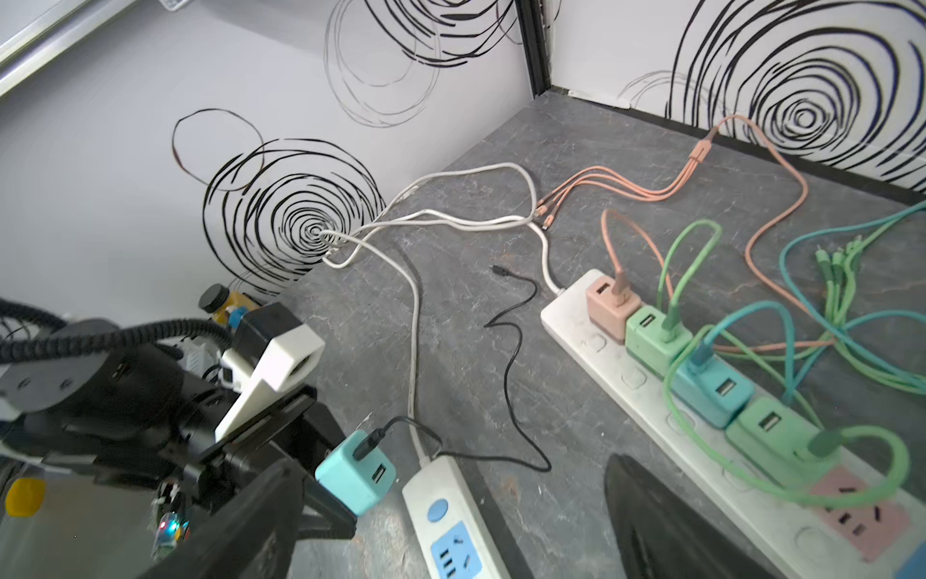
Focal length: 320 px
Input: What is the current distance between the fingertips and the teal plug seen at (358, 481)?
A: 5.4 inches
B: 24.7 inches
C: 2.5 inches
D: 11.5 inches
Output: A
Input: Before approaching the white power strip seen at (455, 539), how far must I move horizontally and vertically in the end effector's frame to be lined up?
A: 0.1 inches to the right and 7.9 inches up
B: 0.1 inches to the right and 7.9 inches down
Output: B
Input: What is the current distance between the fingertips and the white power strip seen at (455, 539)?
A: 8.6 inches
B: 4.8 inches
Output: A
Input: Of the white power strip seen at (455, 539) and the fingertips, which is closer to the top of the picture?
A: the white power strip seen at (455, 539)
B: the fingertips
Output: B
